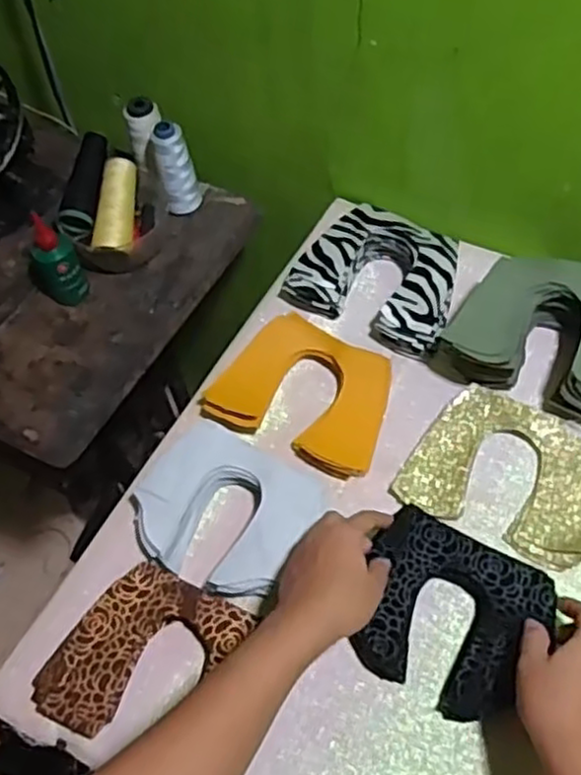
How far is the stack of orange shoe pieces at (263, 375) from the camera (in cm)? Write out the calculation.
Opposite edges: (205, 389), (370, 464)
Real size ~ 17.0 cm
Apparent size = sqrt((370 - 205)**2 + (464 - 389)**2) = 181 px
Focal length ~ 720 px
Depth = focal length * real size / apparent size = 720 * 17.0 / 181 = 67.6 cm
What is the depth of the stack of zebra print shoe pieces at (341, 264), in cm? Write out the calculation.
Opposite edges: (296, 256), (446, 322)
Real size ~ 16.9 cm
Apparent size = sqrt((446 - 296)**2 + (322 - 256)**2) = 164 px
Depth = focal length * real size / apparent size = 720 * 16.9 / 164 = 74.2 cm
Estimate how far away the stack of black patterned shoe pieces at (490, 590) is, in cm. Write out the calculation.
Opposite edges: (368, 554), (553, 648)
Real size ~ 16.2 cm
Apparent size = sqrt((553 - 368)**2 + (648 - 554)**2) = 208 px
Depth = focal length * real size / apparent size = 720 * 16.2 / 208 = 56.1 cm
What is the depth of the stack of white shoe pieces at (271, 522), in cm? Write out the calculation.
Opposite edges: (144, 474), (282, 567)
Real size ~ 14.2 cm
Apparent size = sqrt((282 - 144)**2 + (567 - 474)**2) = 166 px
Depth = focal length * real size / apparent size = 720 * 14.2 / 166 = 61.6 cm
